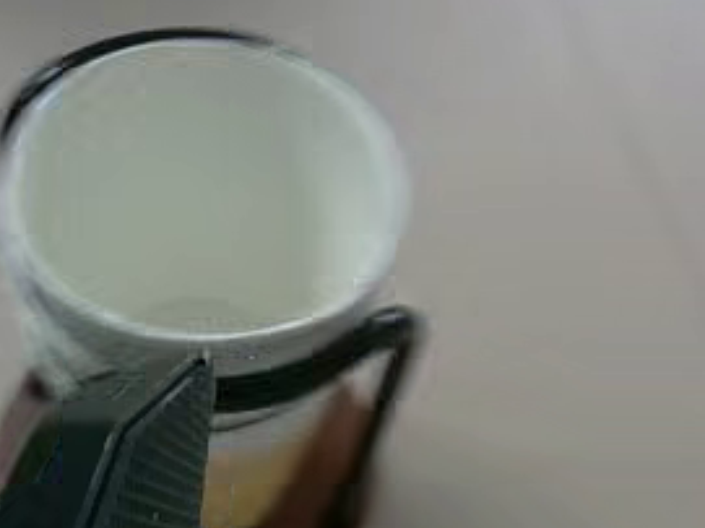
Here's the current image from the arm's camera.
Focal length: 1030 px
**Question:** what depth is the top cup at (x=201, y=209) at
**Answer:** I'd say 0.229 m.

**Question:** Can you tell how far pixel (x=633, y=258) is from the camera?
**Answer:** It's 0.374 m away.

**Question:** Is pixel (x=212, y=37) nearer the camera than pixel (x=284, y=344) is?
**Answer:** nope

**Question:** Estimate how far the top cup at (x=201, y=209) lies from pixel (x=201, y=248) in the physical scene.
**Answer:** The distance is about 0.011 m.

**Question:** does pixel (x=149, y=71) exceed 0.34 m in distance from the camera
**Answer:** nope

